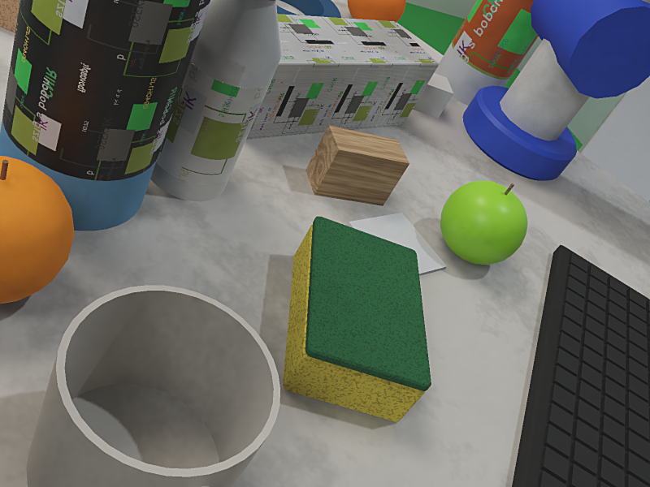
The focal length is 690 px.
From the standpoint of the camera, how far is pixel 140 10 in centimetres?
31.7

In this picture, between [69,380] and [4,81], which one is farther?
[4,81]

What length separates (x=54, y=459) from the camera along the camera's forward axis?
26.1cm

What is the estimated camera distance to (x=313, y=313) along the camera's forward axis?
14.96 inches

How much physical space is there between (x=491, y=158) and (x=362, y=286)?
0.338 m

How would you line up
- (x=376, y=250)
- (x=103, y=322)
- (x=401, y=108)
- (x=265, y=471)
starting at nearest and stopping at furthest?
(x=103, y=322) < (x=265, y=471) < (x=376, y=250) < (x=401, y=108)

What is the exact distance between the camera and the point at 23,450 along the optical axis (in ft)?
0.995

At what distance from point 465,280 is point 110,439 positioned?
0.302m

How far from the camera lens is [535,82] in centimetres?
66.9

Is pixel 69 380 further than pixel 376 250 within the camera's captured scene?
No

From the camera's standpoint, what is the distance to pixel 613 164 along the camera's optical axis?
134.7cm

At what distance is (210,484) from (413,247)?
0.304 m

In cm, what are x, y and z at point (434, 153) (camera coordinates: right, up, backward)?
(10.3, 8.5, -65.5)

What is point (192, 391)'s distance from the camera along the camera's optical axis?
0.341 metres

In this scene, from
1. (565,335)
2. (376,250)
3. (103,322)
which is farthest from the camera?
(565,335)

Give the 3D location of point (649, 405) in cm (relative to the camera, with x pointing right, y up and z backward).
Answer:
(23.0, -11.5, -49.2)

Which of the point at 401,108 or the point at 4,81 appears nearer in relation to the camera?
the point at 4,81

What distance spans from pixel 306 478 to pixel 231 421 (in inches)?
2.23

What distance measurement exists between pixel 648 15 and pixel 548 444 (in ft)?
1.277

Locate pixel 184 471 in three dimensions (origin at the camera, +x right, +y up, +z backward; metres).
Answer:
(-0.049, -0.080, -0.245)

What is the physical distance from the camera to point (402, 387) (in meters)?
0.379

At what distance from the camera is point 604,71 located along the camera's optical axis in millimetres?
630

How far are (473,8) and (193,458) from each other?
581mm
